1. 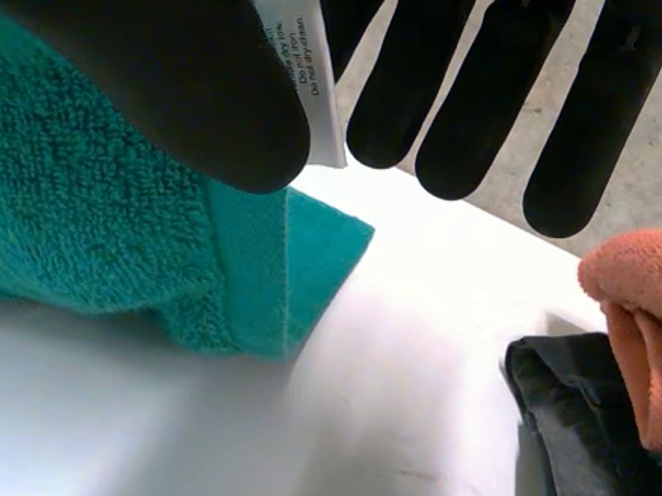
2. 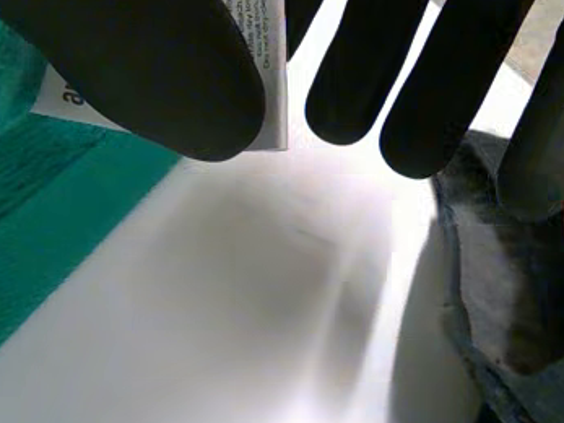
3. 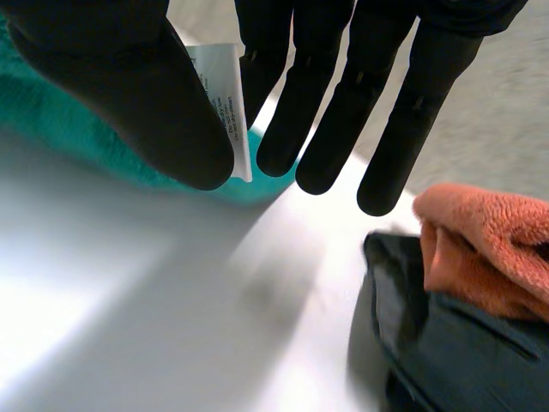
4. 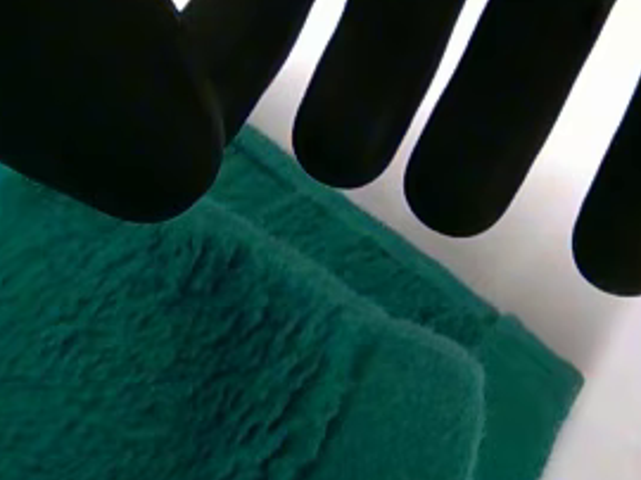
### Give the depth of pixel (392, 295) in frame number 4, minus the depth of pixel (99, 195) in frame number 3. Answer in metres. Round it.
-0.06

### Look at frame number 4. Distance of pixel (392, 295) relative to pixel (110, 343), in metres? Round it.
0.05

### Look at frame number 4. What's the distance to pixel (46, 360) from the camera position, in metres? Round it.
0.11

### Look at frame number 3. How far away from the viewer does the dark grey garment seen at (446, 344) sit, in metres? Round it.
0.16

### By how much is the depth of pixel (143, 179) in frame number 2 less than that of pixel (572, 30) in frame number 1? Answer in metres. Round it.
0.32

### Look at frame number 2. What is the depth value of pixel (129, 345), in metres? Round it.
0.15

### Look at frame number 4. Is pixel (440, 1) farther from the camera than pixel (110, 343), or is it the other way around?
pixel (440, 1)

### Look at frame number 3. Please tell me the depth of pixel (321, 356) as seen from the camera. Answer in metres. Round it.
0.22

